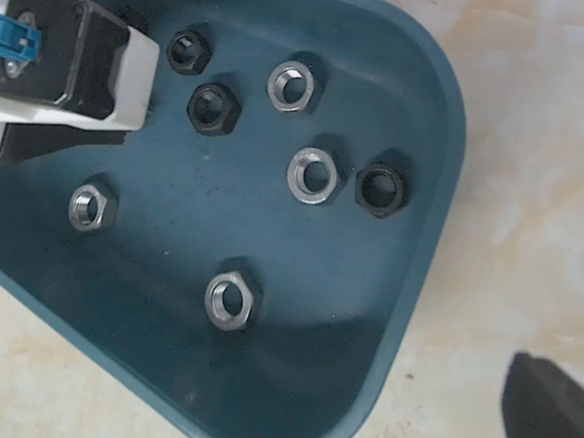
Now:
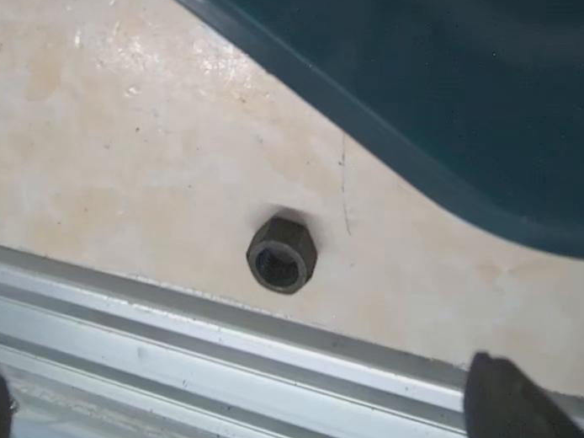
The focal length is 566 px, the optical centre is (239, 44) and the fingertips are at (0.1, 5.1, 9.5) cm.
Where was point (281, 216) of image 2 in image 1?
out of view
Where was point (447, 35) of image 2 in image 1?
[257, 380]
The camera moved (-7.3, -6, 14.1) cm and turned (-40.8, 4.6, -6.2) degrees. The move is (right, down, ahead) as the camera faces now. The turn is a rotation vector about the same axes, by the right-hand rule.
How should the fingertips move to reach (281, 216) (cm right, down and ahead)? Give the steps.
In image 1: out of view, so can't triangulate
Depth ≈ 19.9 cm
Right of the camera ≈ 1.5 cm
Down from the camera ≈ 5.6 cm
From the fingertips = (right, down, depth) − fingertips = (1.5, 5.6, 19.9) − (0.1, 5.1, 9.5) = (1.4, 0.5, 10.4) cm
Would closing now pinch that exact spot? no
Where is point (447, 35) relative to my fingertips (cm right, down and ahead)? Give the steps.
In image 1: (257, 380)
Lens distortion: small
Corrected for the turn = (257, 380) rotated by (40.8, -4.6, 6.2) degrees = (199, -59)
Shift in x = 199 − 447 = -248 px
Pixels from centre = 199 − 239 = -40 px
Depth = (focal length × move right − pixels from centre × move ahead) ÷ shift = (566 × (-7.3) − (-40) × 14.1) ÷ (-248) = (-4131.8 − (-564)) ÷ (-248) = -3567.8 ÷ (-248) = 14.4 cm
Right of the camera = (x − centre x) × depth ÷ focal length = (447 − 239) × 14.4 ÷ 566 = 5.3 cm
Down from the camera = (y − centre y) × depth ÷ focal length = (35 − 44) × 14.4 ÷ 566 = -0.2 cm
From the fingertips = (right, down, depth) − fingertips = (5.3, -0.2, 14.4) − (0.1, 5.1, 9.5) = (5.2, -5.3, 4.9) cm
Would closing now pinch that exact spot? no
